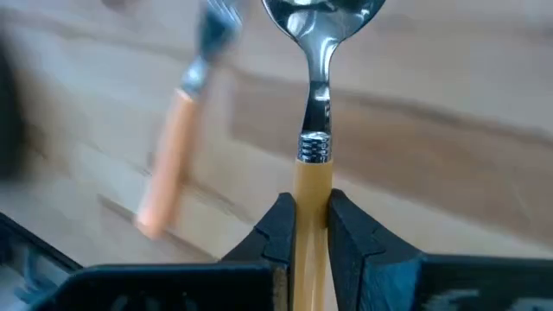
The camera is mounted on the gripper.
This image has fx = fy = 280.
Q: Looking at this photo, is the tan handle located at (160, 201) or the spoon located at (320, 22) farther from where the picture was taken?
A: the tan handle
Q: Find the true width of the tan handle located at (160, 201). Roughly is fine.
A: 25 mm
Q: Give me the direct distance from the tan handle located at (160, 201) to the spoon located at (320, 22). Roughly is fine.
A: 165 mm
